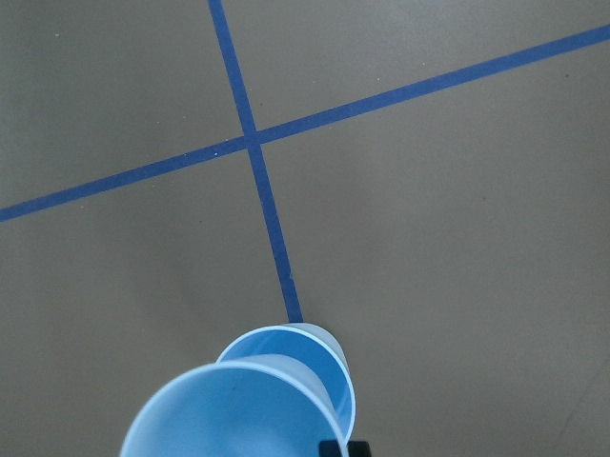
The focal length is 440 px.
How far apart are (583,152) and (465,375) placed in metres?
0.167

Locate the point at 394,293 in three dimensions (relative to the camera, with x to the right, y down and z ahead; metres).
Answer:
(0.061, 0.046, 0.302)

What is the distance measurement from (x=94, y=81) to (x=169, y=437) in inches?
11.03

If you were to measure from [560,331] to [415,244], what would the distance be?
0.108 meters

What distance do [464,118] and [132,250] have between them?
10.19 inches

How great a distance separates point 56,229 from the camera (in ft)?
1.126

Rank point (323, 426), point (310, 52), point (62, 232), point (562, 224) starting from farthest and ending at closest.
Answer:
point (62, 232) → point (310, 52) → point (562, 224) → point (323, 426)

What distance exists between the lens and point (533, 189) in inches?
11.51

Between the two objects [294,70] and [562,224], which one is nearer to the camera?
[562,224]

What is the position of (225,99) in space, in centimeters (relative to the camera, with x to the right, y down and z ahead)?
(-6.0, -9.6, 32.9)

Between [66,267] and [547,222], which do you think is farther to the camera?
[66,267]

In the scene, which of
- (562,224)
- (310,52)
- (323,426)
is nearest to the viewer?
(323,426)

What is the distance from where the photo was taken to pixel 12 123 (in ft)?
1.165

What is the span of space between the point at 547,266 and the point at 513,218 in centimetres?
3.8

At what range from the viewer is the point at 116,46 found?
1.133ft

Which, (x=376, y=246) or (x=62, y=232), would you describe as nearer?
(x=376, y=246)

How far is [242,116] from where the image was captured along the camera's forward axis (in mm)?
326

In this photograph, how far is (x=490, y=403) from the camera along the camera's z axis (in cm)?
28.8

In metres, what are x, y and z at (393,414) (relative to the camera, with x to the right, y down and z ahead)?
(0.059, 0.127, 0.297)

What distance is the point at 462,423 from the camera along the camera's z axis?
290 mm

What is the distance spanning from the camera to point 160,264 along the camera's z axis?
0.329 metres

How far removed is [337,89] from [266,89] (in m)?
0.053

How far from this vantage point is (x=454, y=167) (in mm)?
301
